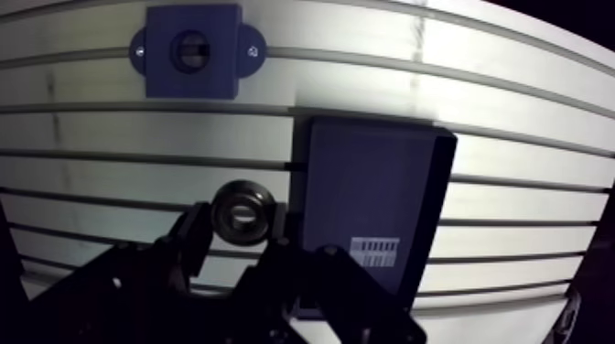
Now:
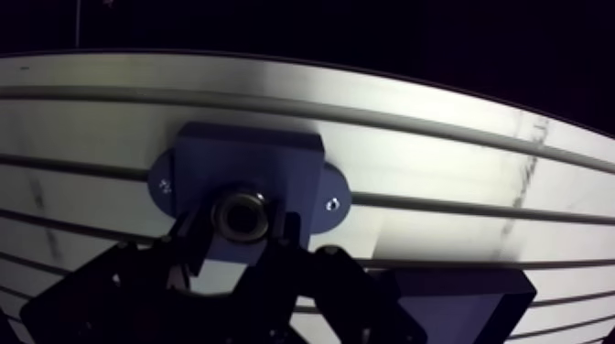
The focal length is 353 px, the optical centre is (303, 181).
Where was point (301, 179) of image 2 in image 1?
[224, 25]
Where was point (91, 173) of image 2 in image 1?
[91, 58]
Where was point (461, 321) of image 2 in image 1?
[397, 183]
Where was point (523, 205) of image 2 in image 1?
[422, 59]
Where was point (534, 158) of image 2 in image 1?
[422, 18]
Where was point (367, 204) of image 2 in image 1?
[280, 56]
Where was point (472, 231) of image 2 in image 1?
[380, 82]
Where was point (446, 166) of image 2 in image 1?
[339, 23]
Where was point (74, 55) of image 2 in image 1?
out of view
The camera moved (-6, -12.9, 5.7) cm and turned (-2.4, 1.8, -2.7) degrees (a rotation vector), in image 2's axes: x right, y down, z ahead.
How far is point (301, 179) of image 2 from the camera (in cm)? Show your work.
Match in image 1: (224, 25)
Lens distortion: too large to triangulate
Estimated depth ≈ 17.6 cm
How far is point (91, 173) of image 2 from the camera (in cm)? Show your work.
Match in image 1: (91, 58)
Lens distortion: too large to triangulate
Estimated depth ≈ 19.9 cm
